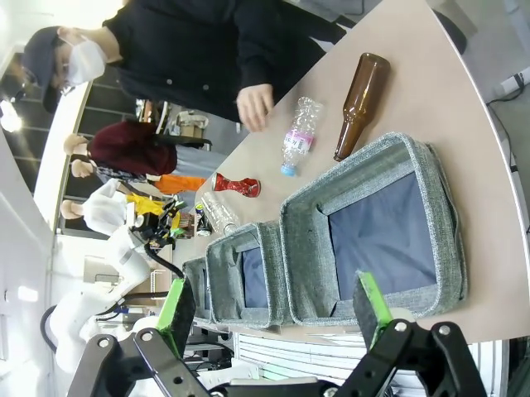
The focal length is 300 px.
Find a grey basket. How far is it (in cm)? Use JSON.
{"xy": [224, 252], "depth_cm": 83.4}
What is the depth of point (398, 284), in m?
0.399
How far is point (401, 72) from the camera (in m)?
0.432
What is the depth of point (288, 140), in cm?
62.1
